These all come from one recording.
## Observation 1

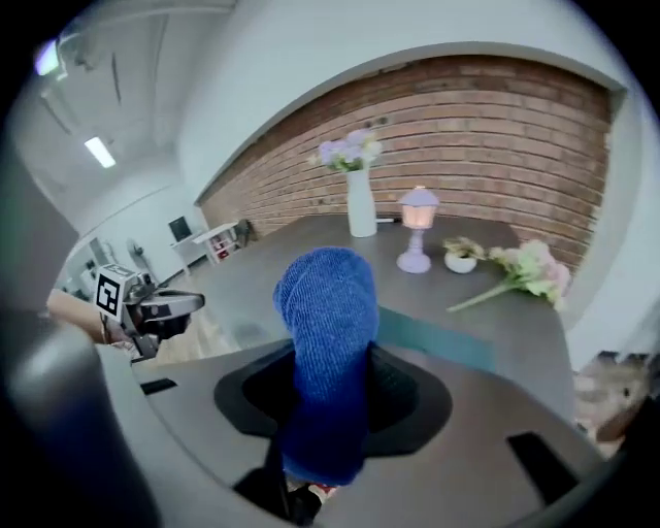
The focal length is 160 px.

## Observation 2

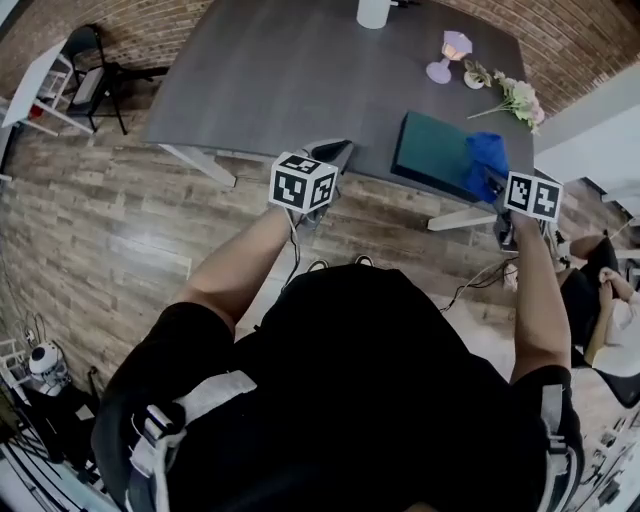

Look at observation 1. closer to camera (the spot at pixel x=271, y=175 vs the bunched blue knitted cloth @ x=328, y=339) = the bunched blue knitted cloth @ x=328, y=339
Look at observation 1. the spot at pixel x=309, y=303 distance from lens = 9.3 centimetres
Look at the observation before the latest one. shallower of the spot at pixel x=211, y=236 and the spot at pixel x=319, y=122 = the spot at pixel x=319, y=122
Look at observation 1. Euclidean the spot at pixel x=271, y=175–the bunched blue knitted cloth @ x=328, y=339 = 136.2 centimetres
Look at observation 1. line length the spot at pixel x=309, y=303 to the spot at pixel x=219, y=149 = 185.4 centimetres
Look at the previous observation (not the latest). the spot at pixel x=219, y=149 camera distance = 108.8 centimetres
